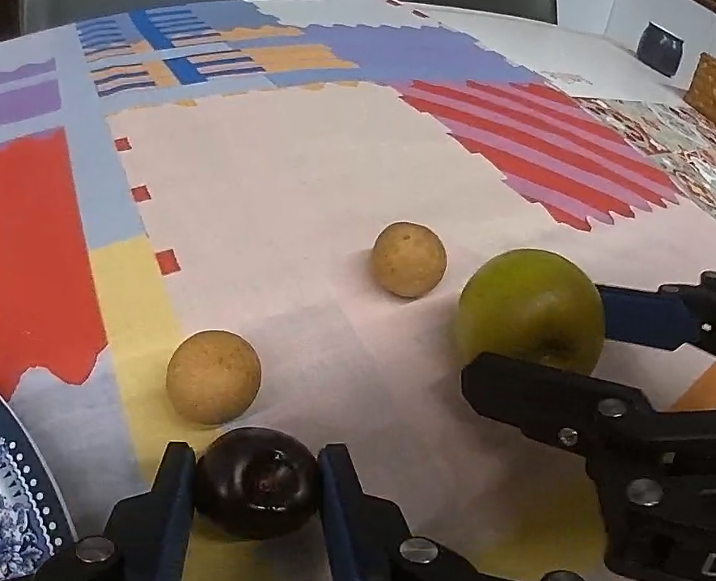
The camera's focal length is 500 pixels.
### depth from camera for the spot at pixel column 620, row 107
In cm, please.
Roughly 45.9 centimetres from the viewpoint.

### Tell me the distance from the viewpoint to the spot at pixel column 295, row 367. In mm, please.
The spot at pixel column 295, row 367 sits about 154 millimetres away.

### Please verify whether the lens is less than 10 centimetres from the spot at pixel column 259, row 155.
No

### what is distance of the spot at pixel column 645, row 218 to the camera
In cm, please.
Looks like 28.2 centimetres.

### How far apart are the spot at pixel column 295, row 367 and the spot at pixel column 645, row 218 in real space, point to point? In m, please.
That's roughly 0.254 metres.

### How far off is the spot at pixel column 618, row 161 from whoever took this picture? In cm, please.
About 33.7 centimetres.

